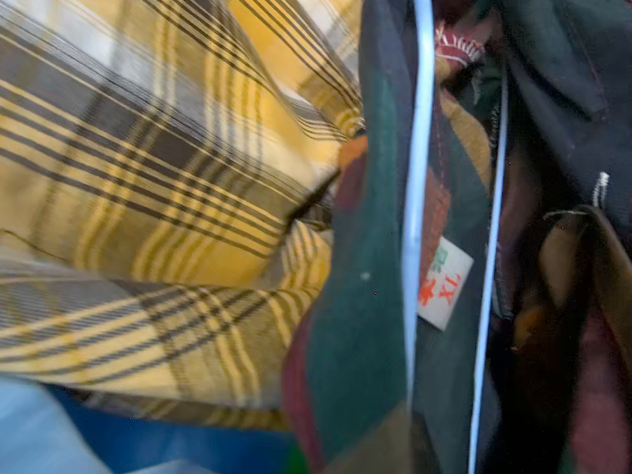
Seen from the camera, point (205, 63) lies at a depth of 28 cm.
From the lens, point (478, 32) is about 16 cm away.
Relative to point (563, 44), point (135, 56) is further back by 8 cm.
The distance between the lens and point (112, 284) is 19 cm.
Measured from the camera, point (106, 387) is 18 cm away.
